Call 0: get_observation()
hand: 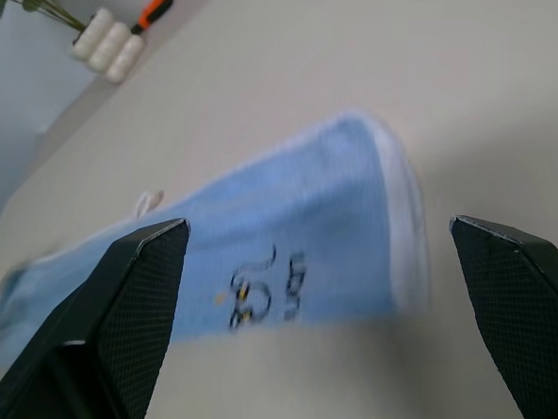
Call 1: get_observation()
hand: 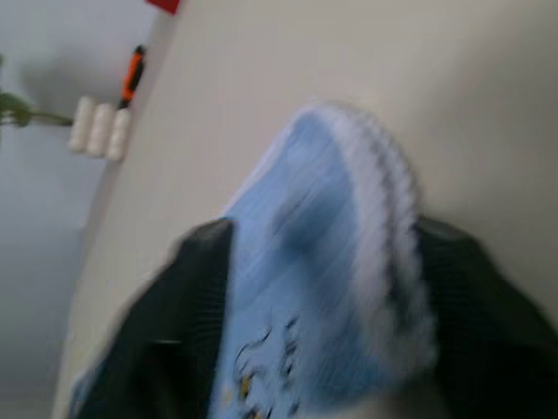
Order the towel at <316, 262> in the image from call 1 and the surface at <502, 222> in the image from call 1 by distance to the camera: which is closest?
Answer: surface at <502, 222> in the image from call 1
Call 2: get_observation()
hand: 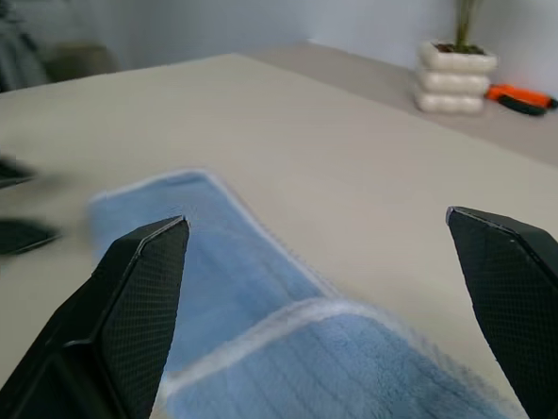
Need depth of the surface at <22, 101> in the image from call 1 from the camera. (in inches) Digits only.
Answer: 25.6
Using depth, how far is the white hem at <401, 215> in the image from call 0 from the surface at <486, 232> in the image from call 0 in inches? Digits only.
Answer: 2.6
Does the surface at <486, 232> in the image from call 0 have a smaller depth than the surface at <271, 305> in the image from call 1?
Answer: yep
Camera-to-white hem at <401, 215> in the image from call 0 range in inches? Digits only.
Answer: 5.9
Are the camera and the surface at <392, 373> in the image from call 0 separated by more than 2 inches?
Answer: yep
